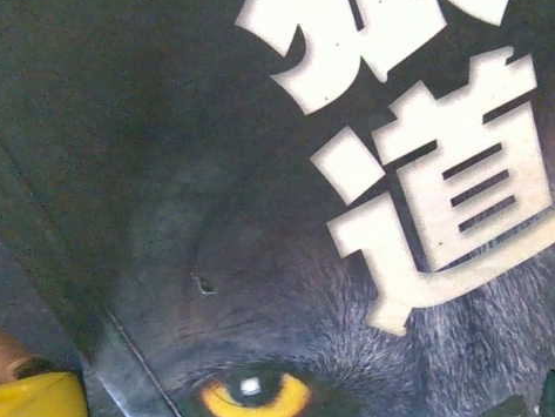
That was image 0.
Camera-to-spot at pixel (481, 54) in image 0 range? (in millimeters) about 87 millimetres
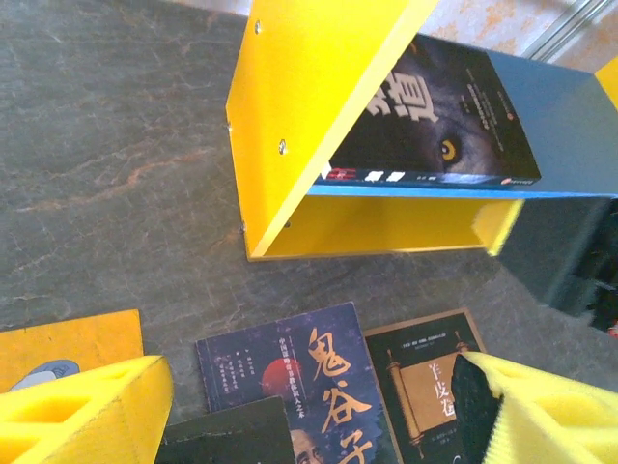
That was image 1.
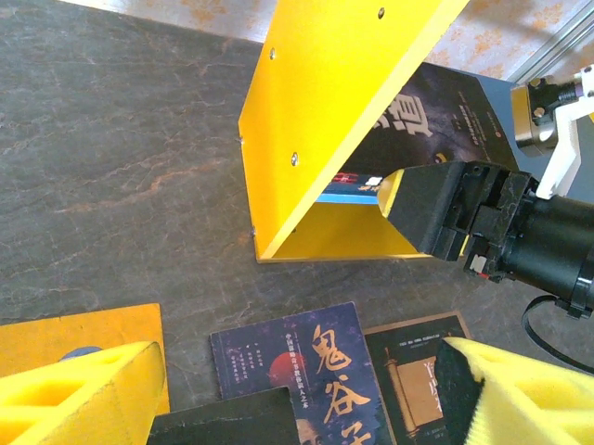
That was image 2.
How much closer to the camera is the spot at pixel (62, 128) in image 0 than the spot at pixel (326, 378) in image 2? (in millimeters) 269 millimetres
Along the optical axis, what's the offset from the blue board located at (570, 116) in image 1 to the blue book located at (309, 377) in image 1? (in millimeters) about -119 millimetres
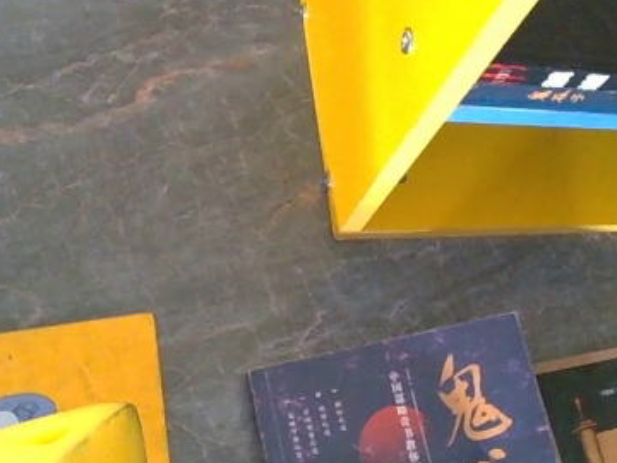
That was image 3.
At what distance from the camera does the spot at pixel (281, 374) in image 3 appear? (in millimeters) about 343 millimetres
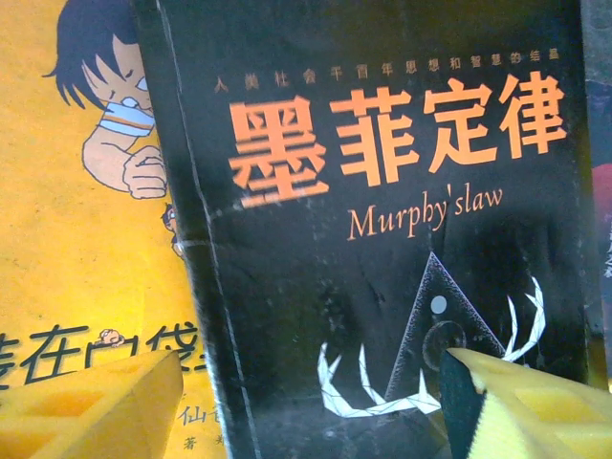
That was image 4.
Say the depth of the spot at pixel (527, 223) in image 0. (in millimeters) about 104 millimetres
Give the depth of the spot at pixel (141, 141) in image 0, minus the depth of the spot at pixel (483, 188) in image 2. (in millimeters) -130 millimetres
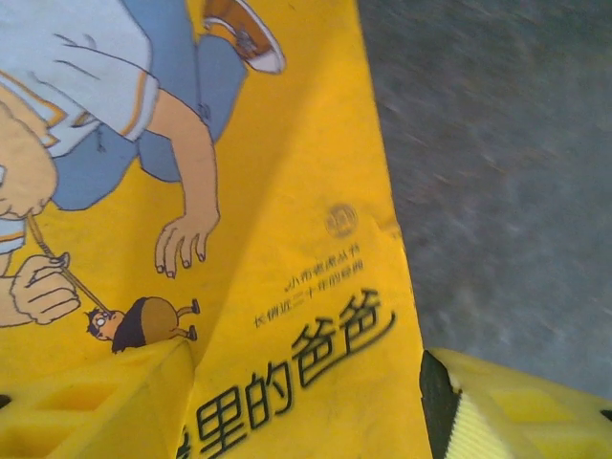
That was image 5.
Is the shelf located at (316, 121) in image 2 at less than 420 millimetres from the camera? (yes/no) yes
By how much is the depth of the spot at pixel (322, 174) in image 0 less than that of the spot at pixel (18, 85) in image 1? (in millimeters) 286 millimetres
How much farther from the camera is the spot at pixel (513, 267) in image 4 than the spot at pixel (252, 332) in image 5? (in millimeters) 23 millimetres
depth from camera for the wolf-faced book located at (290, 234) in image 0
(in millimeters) about 90 millimetres
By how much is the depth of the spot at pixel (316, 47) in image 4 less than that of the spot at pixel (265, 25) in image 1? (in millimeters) 208 millimetres
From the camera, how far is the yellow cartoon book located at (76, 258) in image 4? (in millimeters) about 99 millimetres
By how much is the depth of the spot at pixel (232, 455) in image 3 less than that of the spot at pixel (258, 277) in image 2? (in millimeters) 54 millimetres
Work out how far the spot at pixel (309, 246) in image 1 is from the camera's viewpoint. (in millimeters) about 401 millimetres
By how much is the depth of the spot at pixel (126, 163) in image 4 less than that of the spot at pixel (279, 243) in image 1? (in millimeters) 287 millimetres
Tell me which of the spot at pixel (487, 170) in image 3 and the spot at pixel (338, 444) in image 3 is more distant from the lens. the spot at pixel (487, 170) in image 3
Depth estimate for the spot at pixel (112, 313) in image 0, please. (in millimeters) about 88 millimetres
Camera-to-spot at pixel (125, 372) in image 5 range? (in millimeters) about 79 millimetres
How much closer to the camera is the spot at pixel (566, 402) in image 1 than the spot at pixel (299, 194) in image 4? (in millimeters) 31 millimetres
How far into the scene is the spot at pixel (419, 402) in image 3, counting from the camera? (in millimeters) about 348 millimetres
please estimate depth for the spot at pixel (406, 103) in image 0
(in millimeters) about 86 millimetres
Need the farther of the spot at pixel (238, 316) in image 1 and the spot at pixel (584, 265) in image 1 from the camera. the spot at pixel (238, 316) in image 1
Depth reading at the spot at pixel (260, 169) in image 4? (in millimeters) about 96 millimetres
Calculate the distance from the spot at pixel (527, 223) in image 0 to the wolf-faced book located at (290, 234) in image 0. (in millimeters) about 58 millimetres
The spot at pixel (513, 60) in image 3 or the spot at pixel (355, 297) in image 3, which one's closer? the spot at pixel (513, 60) in image 3
